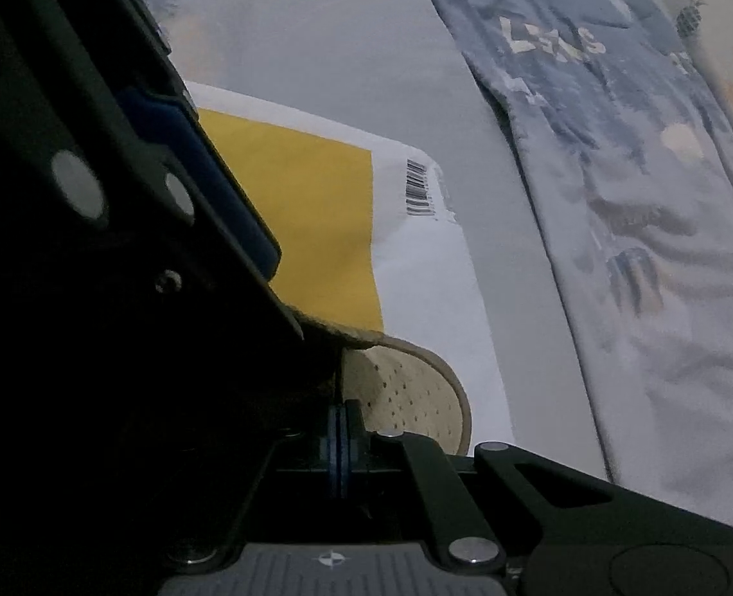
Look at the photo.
The spot at (238, 155) or the spot at (500, 126): which one is nearer the camera? Answer: spot at (238, 155)
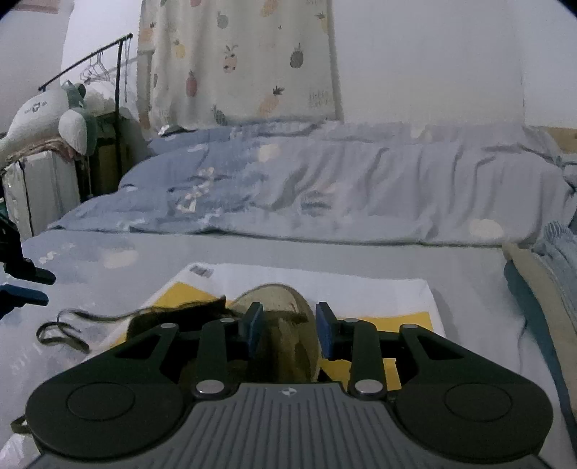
The white-and-yellow paper sheet located at (361, 289) or the spot at (475, 392): which one is nearer the camera? Answer: spot at (475, 392)
